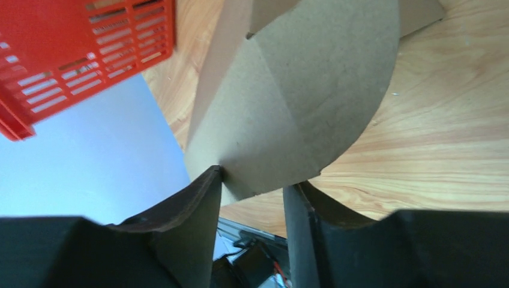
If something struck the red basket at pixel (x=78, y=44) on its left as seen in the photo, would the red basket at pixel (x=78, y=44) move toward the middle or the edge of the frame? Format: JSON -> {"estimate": "the middle"}
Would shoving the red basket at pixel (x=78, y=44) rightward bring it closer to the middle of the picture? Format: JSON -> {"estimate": "yes"}
